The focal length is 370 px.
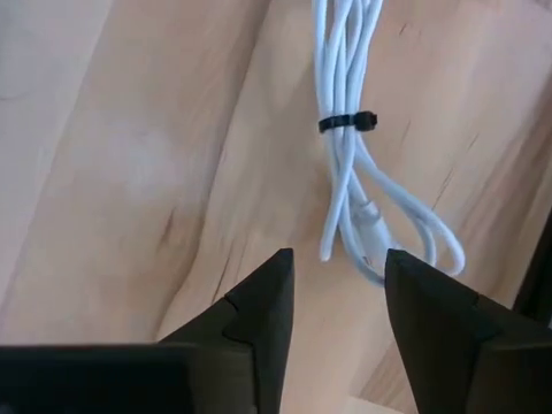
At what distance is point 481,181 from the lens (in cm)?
14.5

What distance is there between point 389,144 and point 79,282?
0.127 metres

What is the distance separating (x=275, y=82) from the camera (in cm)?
14.1

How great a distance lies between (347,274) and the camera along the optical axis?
146 millimetres

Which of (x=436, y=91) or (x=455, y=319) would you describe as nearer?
(x=455, y=319)

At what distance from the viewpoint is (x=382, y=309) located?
5.80 inches

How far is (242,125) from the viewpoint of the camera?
0.464 ft

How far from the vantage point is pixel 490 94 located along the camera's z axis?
0.142 m

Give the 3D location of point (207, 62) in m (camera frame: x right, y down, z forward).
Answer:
(-0.025, -0.053, 0.140)

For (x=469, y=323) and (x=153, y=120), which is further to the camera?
(x=153, y=120)

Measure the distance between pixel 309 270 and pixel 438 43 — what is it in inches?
4.02

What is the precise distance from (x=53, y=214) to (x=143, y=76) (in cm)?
5.9

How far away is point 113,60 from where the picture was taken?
0.456 ft

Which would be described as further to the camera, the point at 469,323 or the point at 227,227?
the point at 227,227

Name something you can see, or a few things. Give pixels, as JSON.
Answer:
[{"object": "white coiled cable", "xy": [350, 173]}]

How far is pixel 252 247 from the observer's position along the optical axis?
0.145m

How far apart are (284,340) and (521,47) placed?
14.6 cm

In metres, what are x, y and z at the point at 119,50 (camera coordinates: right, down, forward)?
(-0.056, -0.056, 0.139)
